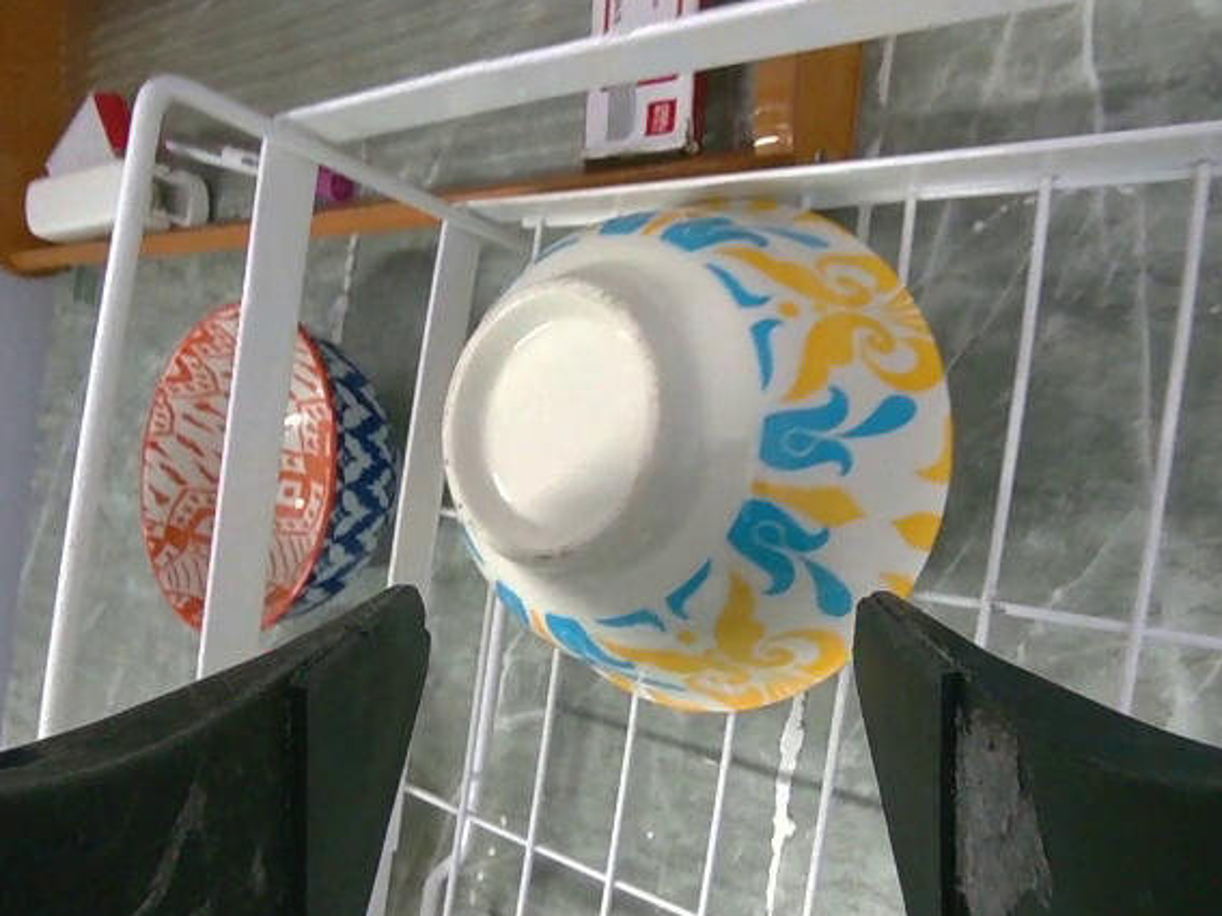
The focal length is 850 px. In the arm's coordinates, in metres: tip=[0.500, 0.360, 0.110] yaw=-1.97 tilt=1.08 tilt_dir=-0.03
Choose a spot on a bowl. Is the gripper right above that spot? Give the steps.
Bowl: at (701, 419)
Spot straight below the gripper: (678, 599)
Offset right in the image ≈ 0.010 m
Offset up in the image ≈ 0.031 m
Image right, in the arm's axes = (cos(yaw), sin(yaw)) = (cos(-1.97), sin(-1.97)) = (-0.389, -0.921)
Image up, in the arm's axes = (-sin(yaw), cos(yaw)) = (0.921, -0.389)
Move = offset right × image right + offset up × image up = 0.010 × (-0.389, -0.921) + 0.031 × (0.921, -0.389) = (0.025, -0.021) m
New position = tip + move = (0.500, 0.360) + (0.025, -0.021) = (0.525, 0.339) m
Distance to move = √(0.025² + (-0.021)²) = 0.033 m
Lined up (within 0.02 m)? 0.033 ≥ 0.02, so no
